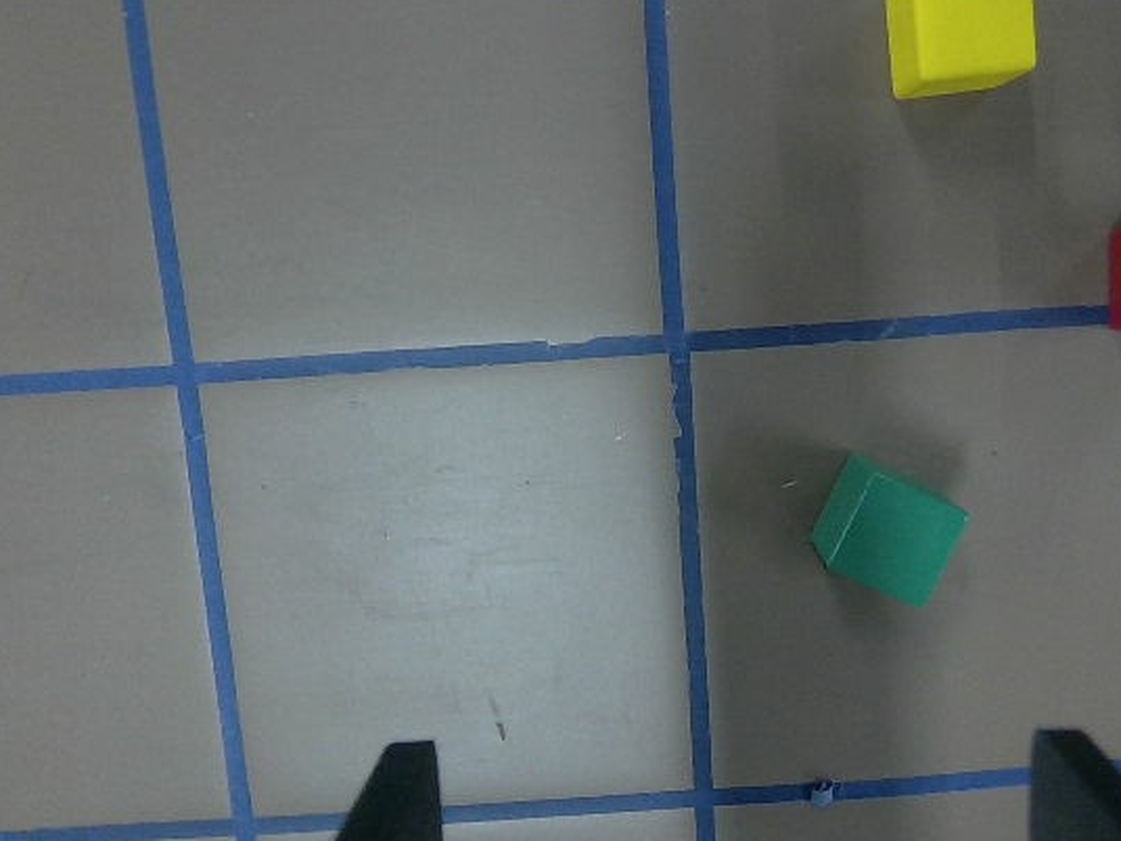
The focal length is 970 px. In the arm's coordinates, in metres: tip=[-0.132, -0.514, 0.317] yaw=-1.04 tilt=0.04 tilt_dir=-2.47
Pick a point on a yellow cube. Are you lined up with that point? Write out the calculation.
Yellow cube: at (961, 9)
Spot straight below the gripper: (673, 433)
Offset right in the picture ≈ 0.120 m
Offset up in the picture ≈ 0.188 m
Picture right, in the arm's axes = (cos(yaw), sin(yaw)) = (cos(-1.04), sin(-1.04)) = (0.506, -0.862)
Picture up, in the arm's axes = (-sin(yaw), cos(yaw)) = (0.862, 0.506)
Move = offset right × picture right + offset up × picture up = 0.120 × (0.506, -0.862) + 0.188 × (0.862, 0.506) = (0.223, -0.008) m
Goal = tip + move = (-0.132, -0.514) + (0.223, -0.008) = (0.091, -0.522) m
Distance to move = √(0.223² + (-0.008)²) = 0.223 m
Lined up (within 0.02 m)? 0.223 ≥ 0.02, so no
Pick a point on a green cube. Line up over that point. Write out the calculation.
Green cube: at (885, 532)
Spot straight below the gripper: (673, 433)
Offset right in the picture ≈ 0.094 m
Offset up in the picture ≈ -0.038 m
Picture right, in the arm's axes = (cos(yaw), sin(yaw)) = (cos(-1.04), sin(-1.04)) = (0.506, -0.862)
Picture up, in the arm's axes = (-sin(yaw), cos(yaw)) = (0.862, 0.506)
Move = offset right × picture right + offset up × picture up = 0.094 × (0.506, -0.862) + (-0.038) × (0.862, 0.506) = (0.015, -0.100) m
Goal = tip + move = (-0.132, -0.514) + (0.015, -0.100) = (-0.117, -0.614) m
Distance to move = √(0.015² + (-0.100)²) = 0.101 m
Lined up before moving (within 0.02 m)? 0.101 ≥ 0.02, so no
